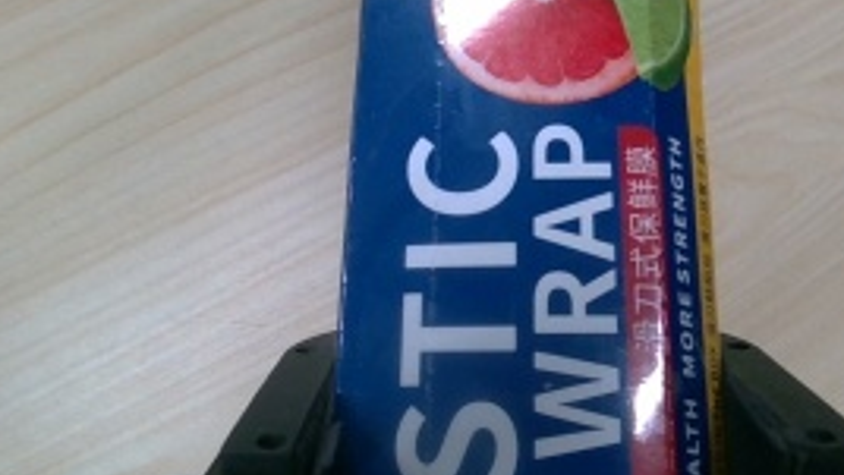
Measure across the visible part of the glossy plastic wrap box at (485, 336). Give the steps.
Real span ≈ 4.7 cm
Edge pixels: (341, 336), (713, 336)
Span in the image = 713 - 341 = 372 px
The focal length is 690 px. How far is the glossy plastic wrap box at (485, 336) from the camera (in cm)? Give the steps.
Distance from the camera = focal length × real span / span in the image = 690 × 4.7 / 372 = 8.7 cm
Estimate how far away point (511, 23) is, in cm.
9.7
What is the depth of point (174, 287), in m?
0.209
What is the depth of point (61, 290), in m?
0.205
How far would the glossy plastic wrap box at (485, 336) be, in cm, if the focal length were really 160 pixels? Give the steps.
Distance from the camera = focal length × real span / span in the image = 160 × 4.7 / 372 = 2.0 cm
